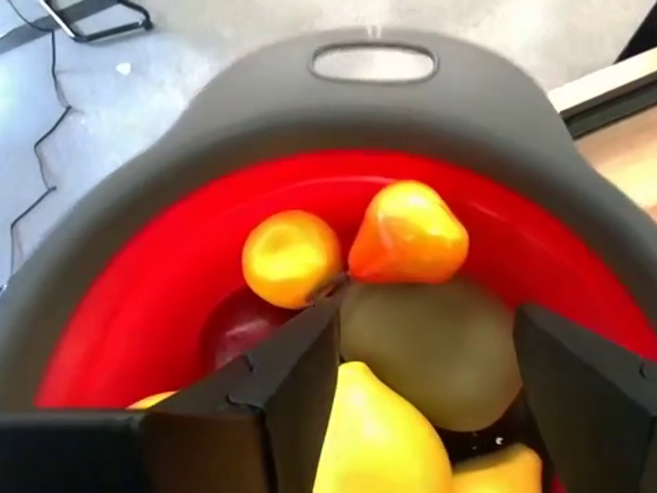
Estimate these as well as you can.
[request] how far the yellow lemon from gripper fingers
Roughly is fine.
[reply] 3 centimetres
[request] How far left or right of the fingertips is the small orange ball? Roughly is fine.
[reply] 4 centimetres left
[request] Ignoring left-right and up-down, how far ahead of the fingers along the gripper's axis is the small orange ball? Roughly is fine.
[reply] 3 centimetres
